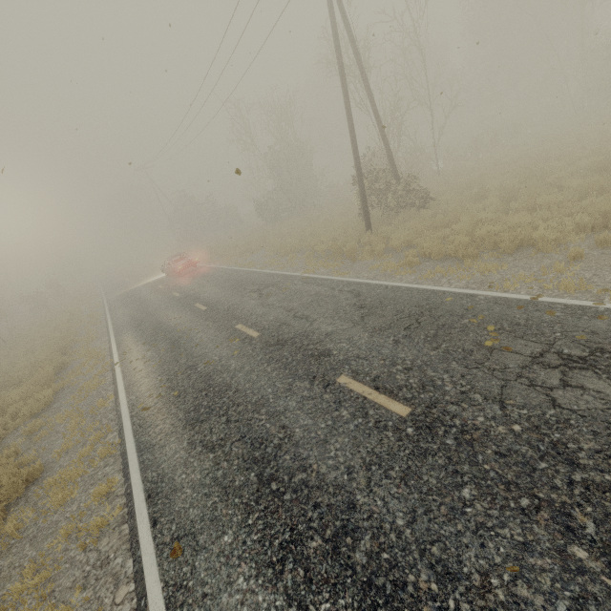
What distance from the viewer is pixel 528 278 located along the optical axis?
671cm

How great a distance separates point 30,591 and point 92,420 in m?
4.36

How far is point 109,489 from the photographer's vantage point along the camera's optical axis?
540 cm

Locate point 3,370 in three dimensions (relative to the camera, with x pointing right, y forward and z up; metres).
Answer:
(-15.54, 15.71, -3.36)

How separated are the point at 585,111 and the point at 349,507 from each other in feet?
104

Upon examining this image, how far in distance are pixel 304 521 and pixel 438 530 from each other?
4.78 feet

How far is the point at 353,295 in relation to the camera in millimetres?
8648

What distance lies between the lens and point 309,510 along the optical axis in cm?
362

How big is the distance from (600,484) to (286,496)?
3.23m

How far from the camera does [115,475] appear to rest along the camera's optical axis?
18.8 ft

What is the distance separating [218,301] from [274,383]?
7.60 m

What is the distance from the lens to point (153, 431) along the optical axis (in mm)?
6324

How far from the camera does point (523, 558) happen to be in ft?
8.45

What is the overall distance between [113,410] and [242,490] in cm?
570

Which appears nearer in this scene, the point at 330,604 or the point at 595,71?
the point at 330,604

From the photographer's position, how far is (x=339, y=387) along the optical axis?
5.31m

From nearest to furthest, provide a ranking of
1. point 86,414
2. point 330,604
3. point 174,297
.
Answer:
point 330,604, point 86,414, point 174,297

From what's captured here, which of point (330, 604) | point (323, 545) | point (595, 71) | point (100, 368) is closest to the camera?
point (330, 604)

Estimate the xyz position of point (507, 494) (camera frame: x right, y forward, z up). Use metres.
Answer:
(1.99, 3.02, -1.86)

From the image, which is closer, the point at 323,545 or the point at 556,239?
the point at 323,545

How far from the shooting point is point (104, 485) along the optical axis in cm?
540

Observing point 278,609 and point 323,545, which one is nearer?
point 278,609
